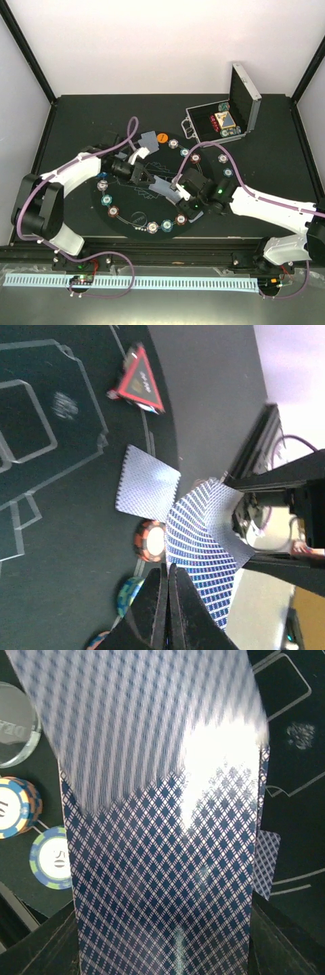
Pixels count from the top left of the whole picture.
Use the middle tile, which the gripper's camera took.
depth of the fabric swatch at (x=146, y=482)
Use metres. About 0.26 metres.
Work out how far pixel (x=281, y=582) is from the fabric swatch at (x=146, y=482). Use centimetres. About 60 centimetres.
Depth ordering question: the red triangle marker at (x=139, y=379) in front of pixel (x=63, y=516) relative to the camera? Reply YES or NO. NO.
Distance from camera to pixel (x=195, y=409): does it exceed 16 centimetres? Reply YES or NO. YES.
